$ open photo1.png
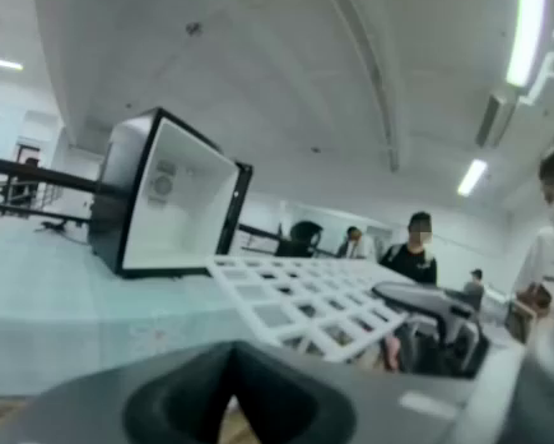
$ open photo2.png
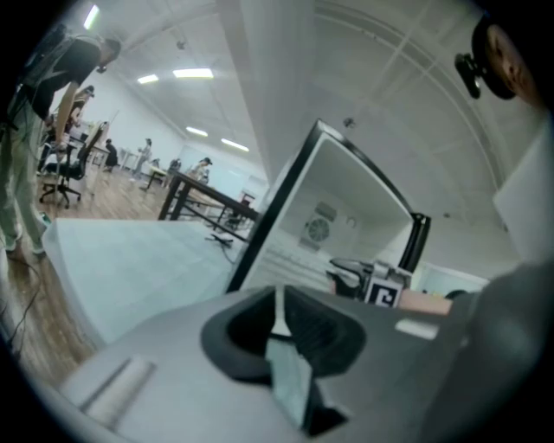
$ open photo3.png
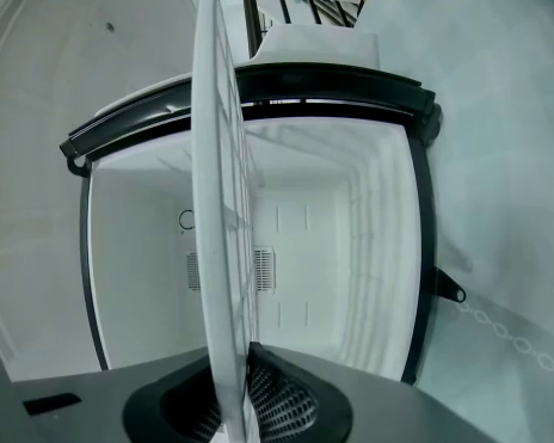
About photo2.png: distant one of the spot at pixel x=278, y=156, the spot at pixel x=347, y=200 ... The spot at pixel x=278, y=156.
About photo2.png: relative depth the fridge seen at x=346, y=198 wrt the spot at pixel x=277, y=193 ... 0.19 metres.
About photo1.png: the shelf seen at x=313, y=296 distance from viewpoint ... 0.15 metres.
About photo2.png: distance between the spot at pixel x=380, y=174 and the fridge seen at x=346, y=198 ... 0.15 metres.
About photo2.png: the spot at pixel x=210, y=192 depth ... 0.95 metres.
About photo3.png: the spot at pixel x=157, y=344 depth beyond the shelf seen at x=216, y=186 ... 0.17 metres.
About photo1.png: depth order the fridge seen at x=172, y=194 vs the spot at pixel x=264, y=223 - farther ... The spot at pixel x=264, y=223.
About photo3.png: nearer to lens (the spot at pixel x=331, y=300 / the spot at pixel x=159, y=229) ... The spot at pixel x=159, y=229.
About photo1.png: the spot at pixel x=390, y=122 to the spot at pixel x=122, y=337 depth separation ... 2.83 metres.
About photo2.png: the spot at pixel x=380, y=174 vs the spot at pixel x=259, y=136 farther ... The spot at pixel x=259, y=136.
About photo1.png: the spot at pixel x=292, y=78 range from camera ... 2.83 metres.
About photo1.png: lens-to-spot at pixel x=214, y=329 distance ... 0.49 metres.
